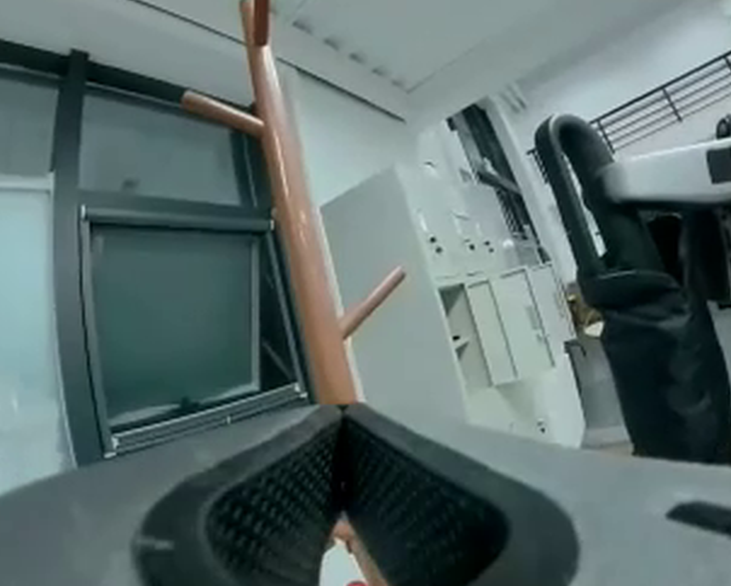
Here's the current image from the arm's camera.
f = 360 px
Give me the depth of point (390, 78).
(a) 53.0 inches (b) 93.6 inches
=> b
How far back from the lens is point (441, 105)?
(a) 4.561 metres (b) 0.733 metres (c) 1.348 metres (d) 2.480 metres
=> d
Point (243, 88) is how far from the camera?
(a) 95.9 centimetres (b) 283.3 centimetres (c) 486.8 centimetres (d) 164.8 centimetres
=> d
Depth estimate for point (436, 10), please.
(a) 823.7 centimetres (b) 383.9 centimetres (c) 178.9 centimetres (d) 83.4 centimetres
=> c
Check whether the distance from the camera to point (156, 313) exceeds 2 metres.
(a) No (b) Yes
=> a
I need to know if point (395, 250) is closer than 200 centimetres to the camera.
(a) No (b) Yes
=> b
